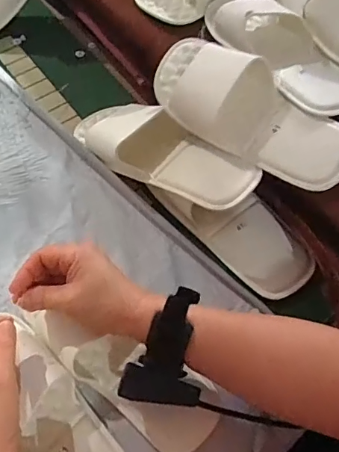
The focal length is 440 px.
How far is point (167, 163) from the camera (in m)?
0.513
